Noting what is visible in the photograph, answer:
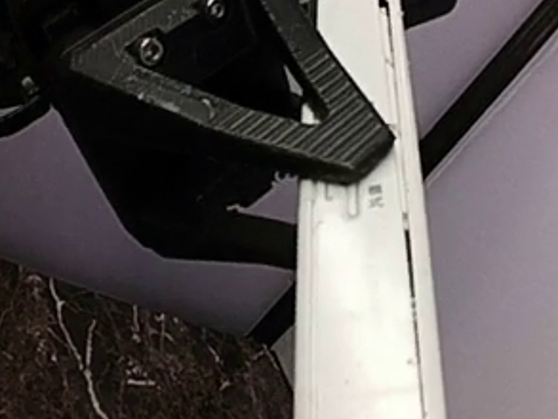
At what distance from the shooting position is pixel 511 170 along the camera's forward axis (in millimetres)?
790

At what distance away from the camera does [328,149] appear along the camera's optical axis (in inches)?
5.24

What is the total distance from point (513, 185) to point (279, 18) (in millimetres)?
688

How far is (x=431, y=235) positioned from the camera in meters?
0.847

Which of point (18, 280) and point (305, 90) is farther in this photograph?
point (18, 280)

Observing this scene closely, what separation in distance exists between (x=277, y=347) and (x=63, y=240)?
1.206ft

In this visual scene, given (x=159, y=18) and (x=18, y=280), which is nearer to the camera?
(x=159, y=18)

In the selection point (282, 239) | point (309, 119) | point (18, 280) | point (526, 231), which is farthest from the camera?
point (526, 231)

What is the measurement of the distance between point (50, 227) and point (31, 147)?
113 mm

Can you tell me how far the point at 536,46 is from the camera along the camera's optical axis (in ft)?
2.688

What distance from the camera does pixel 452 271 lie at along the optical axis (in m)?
0.801

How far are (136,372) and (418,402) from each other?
65.6 centimetres

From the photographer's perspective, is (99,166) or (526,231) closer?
(99,166)

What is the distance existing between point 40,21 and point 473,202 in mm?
729

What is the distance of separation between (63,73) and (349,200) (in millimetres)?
78

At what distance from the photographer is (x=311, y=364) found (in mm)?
108

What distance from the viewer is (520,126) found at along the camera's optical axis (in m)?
0.802

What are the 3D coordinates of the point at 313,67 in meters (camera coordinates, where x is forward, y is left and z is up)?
(0.147, -0.008, 0.032)

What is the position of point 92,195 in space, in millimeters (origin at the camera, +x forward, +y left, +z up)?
(748, 220, 16)

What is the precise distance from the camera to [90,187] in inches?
29.20

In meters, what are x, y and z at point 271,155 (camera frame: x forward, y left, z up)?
(0.137, 0.002, 0.011)

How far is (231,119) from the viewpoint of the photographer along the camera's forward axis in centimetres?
14.1

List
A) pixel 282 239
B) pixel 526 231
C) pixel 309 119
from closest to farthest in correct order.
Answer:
pixel 309 119 → pixel 282 239 → pixel 526 231
